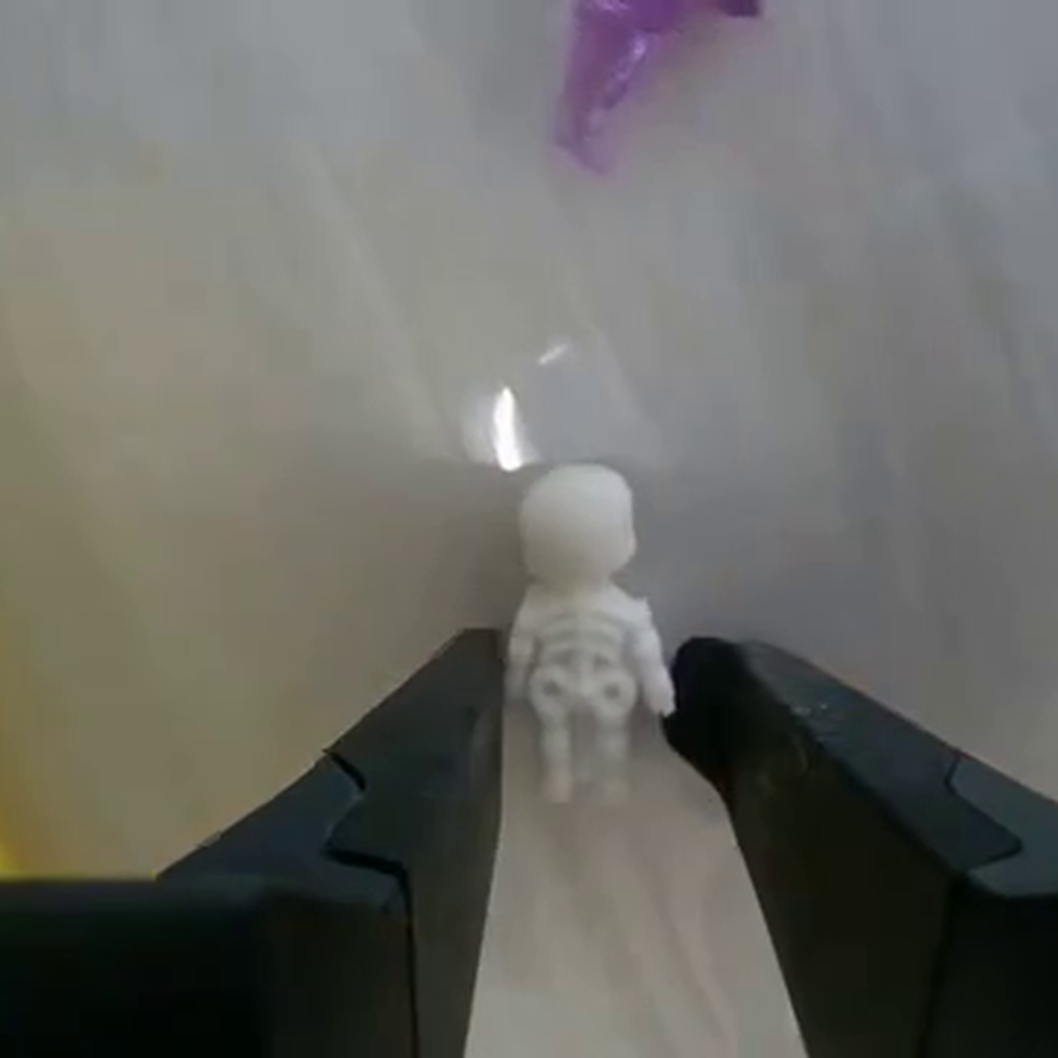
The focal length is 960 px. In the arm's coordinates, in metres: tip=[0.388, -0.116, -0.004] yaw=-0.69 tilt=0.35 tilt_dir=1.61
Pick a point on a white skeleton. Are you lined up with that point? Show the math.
White skeleton: pixel (580, 624)
Where the gripper would land: (636, 685)
Gap right in the picture ≈ -0.004 m
Gap up in the picture ≈ 0.010 m
Picture right, in the arm's axes = (cos(yaw), sin(yaw)) = (cos(-0.69), sin(-0.69)) = (0.771, -0.637)
Picture up, in the arm's axes = (-sin(yaw), cos(yaw)) = (0.637, 0.771)
Move = gap right * picture right + gap up * picture up = -0.004 * (0.771, -0.637) + 0.010 * (0.637, 0.771) = (0.003, 0.010) m
Goal = tip + move = (0.388, -0.116) + (0.003, 0.010) = (0.391, -0.106) m
Distance to move = sqrt(0.003^2 + 0.010^2) = 0.010 m
Lined up (within 0.02 m)? 0.010 < 0.02, so yes
